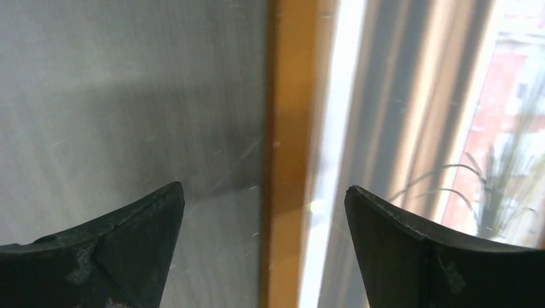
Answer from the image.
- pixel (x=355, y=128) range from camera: 179 millimeters
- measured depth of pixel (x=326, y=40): 153 millimeters
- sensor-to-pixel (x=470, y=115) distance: 209 millimeters
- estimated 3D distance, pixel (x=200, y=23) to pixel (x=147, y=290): 120 millimeters
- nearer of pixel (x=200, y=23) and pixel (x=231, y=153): Pixel (x=200, y=23)
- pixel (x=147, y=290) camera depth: 106 millimeters
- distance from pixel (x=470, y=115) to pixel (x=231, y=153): 184 millimeters
